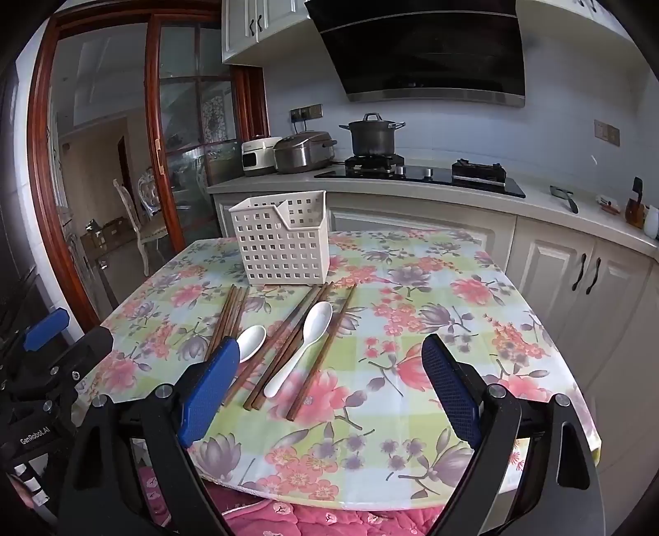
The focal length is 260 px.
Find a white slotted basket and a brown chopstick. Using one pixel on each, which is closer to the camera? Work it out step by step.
White slotted basket: at (282, 229), depth ≈ 38.8 cm
Brown chopstick: at (298, 400), depth ≈ 23.9 cm
Comparison: 23.9 < 38.8
Answer: brown chopstick
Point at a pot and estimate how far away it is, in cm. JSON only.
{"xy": [371, 136], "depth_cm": 93.8}
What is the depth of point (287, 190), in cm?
101.2
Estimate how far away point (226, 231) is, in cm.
144.5
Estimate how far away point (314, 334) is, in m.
0.33
